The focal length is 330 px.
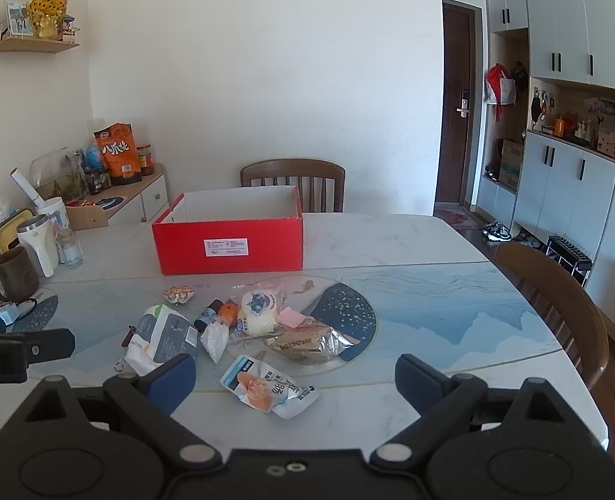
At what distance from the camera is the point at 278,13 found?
117.1cm

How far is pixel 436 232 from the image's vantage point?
80.1cm

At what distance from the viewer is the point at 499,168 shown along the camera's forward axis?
2.71 metres

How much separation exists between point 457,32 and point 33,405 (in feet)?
12.21

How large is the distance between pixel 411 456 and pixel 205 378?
0.39 m

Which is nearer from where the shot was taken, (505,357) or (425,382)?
(425,382)

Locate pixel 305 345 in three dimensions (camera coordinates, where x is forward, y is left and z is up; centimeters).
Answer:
(39.6, 0.2, -11.5)

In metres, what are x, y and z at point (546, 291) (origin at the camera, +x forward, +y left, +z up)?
(0.586, -0.521, -0.076)

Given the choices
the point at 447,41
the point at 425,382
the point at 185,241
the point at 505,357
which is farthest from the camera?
the point at 447,41

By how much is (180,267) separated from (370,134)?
1.14 m

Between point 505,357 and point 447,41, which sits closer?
point 505,357

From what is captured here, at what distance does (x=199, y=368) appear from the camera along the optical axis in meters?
0.41

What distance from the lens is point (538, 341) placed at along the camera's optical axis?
431 millimetres

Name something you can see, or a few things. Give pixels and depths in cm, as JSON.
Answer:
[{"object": "flat snack packet", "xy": [266, 388], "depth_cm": 36.1}]

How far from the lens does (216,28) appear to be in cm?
117.6

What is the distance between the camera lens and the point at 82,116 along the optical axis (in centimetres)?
117.6

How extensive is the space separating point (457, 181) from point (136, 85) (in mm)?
3078

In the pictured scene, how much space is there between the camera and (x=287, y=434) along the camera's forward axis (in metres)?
0.32
